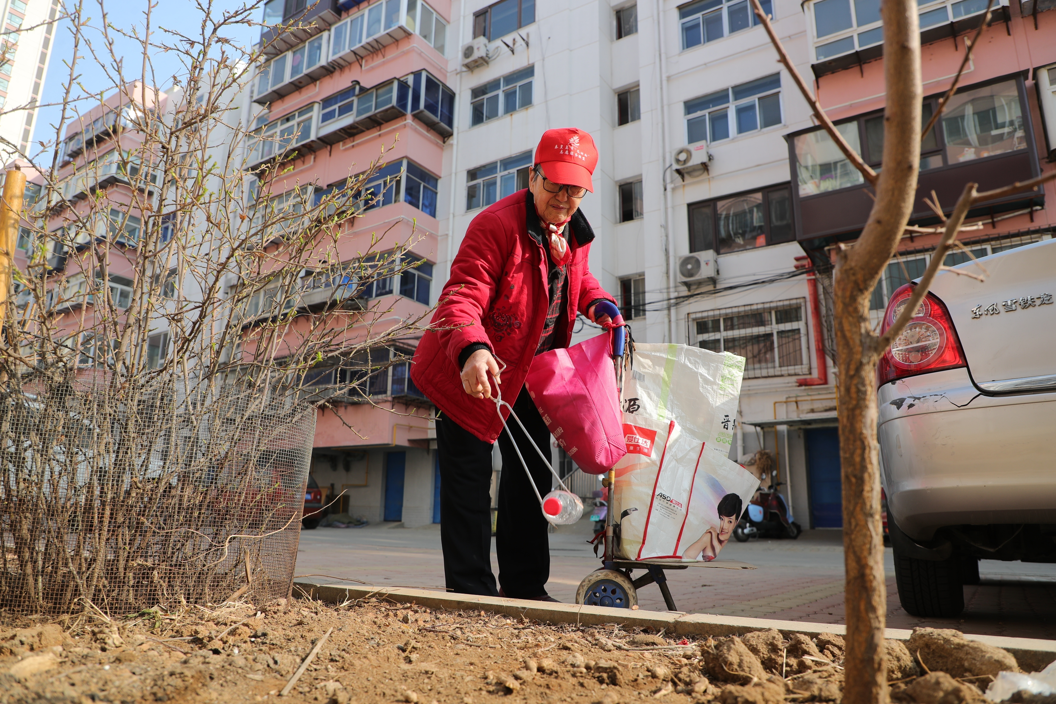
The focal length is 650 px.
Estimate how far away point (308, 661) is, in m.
1.469
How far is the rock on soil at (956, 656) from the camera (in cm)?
140.3
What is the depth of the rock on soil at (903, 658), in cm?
139.3
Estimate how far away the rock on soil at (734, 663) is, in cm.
143.8
